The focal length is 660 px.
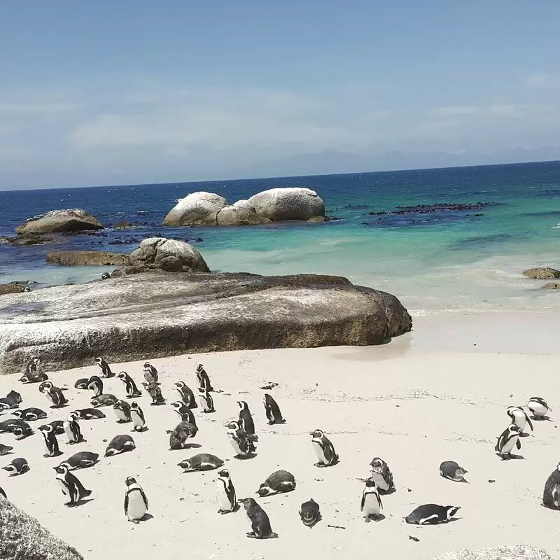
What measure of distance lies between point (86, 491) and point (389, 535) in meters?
3.04

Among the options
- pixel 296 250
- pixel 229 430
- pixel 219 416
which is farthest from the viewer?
pixel 296 250

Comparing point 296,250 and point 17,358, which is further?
point 296,250

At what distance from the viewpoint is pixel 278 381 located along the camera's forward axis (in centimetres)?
1052

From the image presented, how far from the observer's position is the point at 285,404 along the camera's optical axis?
9.41 metres

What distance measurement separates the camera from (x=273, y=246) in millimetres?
32375

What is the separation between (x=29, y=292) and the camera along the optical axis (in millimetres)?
14688

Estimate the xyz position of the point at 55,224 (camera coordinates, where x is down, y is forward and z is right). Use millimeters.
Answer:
(-3532, 41688, -14240)

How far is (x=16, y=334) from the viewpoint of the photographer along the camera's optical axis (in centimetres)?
1136

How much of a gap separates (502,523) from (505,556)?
217 cm

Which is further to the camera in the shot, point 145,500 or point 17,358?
point 17,358

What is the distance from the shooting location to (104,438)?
821 centimetres

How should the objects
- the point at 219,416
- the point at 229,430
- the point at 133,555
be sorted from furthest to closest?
the point at 219,416
the point at 229,430
the point at 133,555

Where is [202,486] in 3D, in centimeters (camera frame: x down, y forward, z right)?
(212, 673, -79)

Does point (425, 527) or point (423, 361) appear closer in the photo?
point (425, 527)

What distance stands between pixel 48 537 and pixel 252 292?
33.3 feet

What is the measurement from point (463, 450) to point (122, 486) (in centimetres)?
377

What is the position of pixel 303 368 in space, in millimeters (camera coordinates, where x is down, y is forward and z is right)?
(1501, 11133, 397)

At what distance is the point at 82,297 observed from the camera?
13820mm

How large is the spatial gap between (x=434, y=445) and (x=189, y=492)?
9.46 ft

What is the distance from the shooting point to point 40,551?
350 cm

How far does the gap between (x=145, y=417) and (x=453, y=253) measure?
20897 millimetres

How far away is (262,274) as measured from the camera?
80.2 feet
